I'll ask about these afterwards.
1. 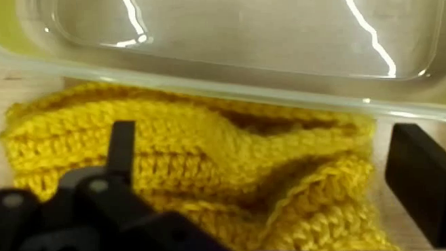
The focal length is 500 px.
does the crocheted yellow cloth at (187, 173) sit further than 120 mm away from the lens Yep
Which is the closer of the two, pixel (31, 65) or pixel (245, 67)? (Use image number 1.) Pixel (31, 65)
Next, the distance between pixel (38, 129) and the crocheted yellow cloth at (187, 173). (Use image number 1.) 72 mm
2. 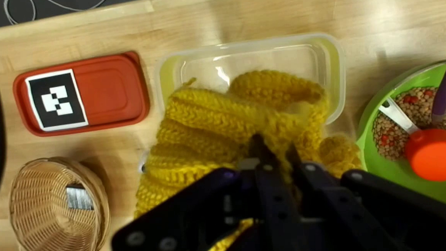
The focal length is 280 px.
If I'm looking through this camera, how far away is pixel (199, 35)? 417 mm
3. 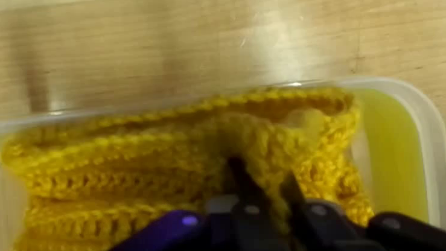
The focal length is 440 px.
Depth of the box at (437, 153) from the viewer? 212 mm
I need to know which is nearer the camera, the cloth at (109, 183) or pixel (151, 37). The cloth at (109, 183)
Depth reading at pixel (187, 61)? 257 mm
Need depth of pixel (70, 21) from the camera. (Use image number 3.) 247 mm
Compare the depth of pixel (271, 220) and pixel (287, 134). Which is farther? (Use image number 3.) Pixel (287, 134)
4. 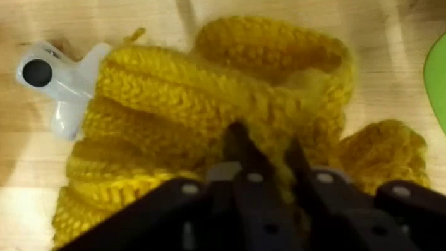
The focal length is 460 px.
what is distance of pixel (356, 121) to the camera 364 mm
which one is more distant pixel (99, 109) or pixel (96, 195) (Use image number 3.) Pixel (99, 109)
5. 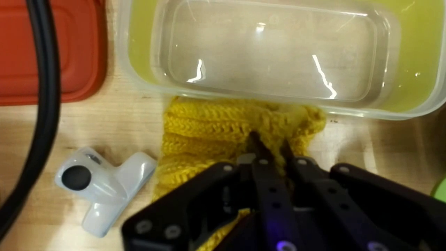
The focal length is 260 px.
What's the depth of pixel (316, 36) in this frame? 246 mm
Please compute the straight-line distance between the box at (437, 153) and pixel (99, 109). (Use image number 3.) 173 mm
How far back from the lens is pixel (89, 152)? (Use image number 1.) 228 mm
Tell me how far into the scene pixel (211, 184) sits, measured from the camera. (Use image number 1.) 224 mm
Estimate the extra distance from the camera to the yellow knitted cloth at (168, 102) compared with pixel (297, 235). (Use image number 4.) 78 mm
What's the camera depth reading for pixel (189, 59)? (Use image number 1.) 255 mm
